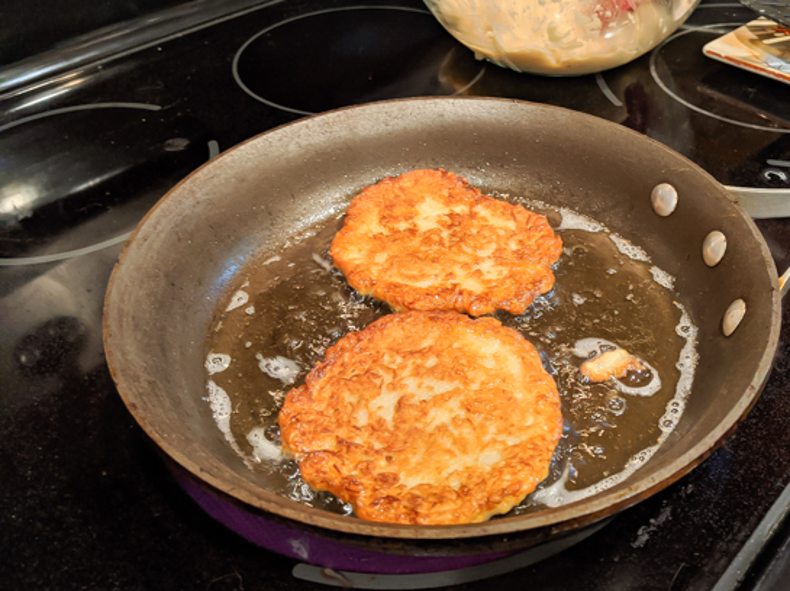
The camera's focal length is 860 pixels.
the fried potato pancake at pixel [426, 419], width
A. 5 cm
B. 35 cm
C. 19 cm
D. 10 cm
D
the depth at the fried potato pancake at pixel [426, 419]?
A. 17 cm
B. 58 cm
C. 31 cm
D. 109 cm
C
